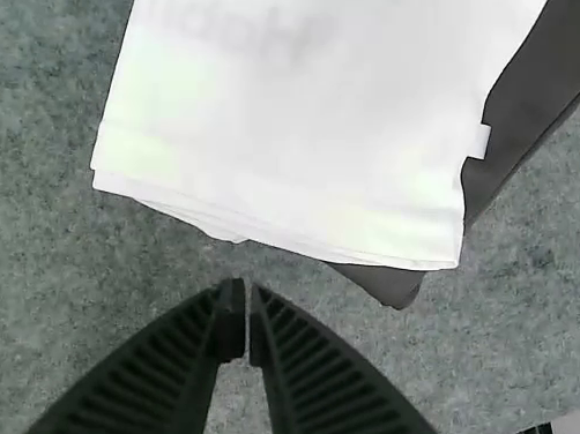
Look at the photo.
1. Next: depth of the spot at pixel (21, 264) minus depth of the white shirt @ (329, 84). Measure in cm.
about 5.5 cm
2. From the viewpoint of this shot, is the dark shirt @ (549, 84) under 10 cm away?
no
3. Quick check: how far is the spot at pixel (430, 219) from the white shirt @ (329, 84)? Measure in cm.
about 6.4 cm
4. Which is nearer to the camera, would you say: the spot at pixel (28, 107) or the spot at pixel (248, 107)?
the spot at pixel (248, 107)
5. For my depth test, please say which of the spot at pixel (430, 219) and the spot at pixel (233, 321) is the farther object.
the spot at pixel (430, 219)
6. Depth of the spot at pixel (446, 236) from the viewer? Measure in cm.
about 19.9 cm
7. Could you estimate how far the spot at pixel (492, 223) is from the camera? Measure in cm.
about 29.0 cm
